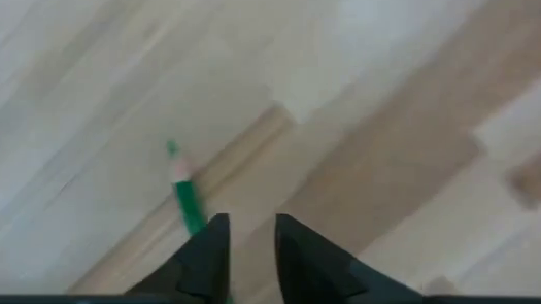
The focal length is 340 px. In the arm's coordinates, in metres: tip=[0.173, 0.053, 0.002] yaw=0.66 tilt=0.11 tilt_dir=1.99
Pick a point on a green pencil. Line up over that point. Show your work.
Green pencil: at (181, 176)
Where the gripper would land: (253, 214)
Gap right in the picture: about -0.025 m
Gap up in the picture: about 0.015 m
Picture right, in the arm's axes = (cos(yaw), sin(yaw)) = (cos(0.66), sin(0.66)) = (0.790, 0.613)
Picture up, in the arm's axes = (-sin(yaw), cos(yaw)) = (-0.613, 0.790)
Move = gap right * picture right + gap up * picture up = -0.025 * (0.790, 0.613) + 0.015 * (-0.613, 0.790) = (-0.029, -0.003) m
Goal = tip + move = (0.173, 0.053) + (-0.029, -0.003) = (0.144, 0.050) m
Distance to move = sqrt((-0.029)^2 + (-0.003)^2) = 0.029 m
Lined up before the move (within 0.02 m)? 0.029 >= 0.02, so no
